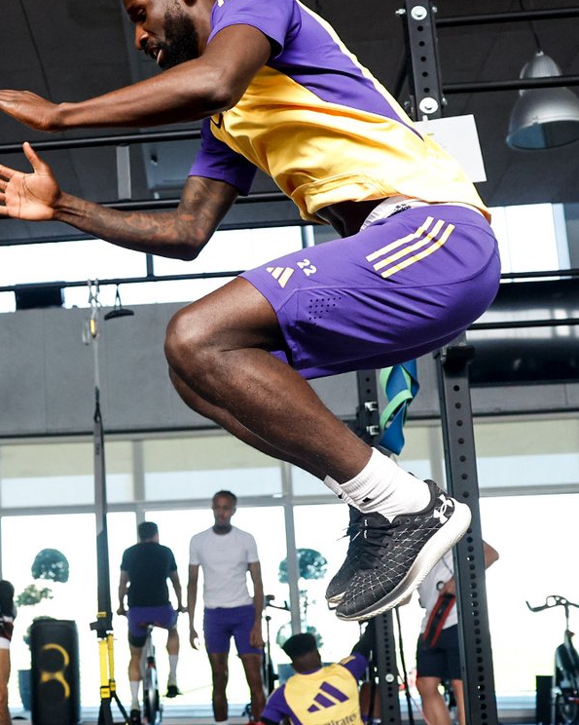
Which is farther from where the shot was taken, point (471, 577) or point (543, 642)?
point (543, 642)

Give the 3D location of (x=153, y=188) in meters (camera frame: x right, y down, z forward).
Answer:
(-0.96, -1.22, 7.28)

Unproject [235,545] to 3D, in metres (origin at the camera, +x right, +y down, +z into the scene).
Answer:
(-0.36, 1.21, 6.83)

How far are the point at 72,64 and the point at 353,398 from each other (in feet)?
13.0

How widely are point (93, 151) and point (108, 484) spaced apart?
3.09 meters

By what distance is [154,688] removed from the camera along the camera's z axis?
7.27m

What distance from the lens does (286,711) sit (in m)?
4.36

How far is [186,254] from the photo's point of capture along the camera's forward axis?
194 centimetres

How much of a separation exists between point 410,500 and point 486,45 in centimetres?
529

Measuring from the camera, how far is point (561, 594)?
874 cm

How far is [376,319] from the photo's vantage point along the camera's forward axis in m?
1.58

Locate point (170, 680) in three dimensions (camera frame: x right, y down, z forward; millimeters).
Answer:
(-892, 2387, 7679)

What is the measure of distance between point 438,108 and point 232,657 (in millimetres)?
7579

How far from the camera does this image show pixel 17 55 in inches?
243

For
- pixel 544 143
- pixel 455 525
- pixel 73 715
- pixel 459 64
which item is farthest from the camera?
pixel 73 715

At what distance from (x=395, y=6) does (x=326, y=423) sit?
4.83 m

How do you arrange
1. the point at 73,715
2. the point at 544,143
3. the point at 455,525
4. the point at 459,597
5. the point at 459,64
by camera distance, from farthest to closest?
the point at 73,715, the point at 459,64, the point at 544,143, the point at 459,597, the point at 455,525

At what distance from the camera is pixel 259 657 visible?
6668mm

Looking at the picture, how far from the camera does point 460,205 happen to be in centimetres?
170

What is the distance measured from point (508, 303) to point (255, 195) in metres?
5.59

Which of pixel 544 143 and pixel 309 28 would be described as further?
pixel 544 143

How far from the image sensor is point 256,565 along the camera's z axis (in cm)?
686

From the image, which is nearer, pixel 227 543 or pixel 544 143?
pixel 544 143
